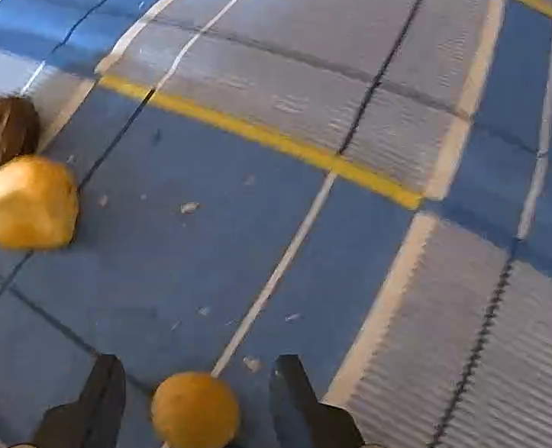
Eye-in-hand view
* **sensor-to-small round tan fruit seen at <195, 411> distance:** 12.6 cm.
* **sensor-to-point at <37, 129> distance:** 19.5 cm.
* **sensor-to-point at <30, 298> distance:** 16.7 cm.
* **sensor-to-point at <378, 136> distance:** 18.6 cm.
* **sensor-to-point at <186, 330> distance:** 15.8 cm.
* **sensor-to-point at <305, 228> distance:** 17.2 cm.
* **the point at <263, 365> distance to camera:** 15.1 cm.
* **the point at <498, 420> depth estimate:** 13.4 cm.
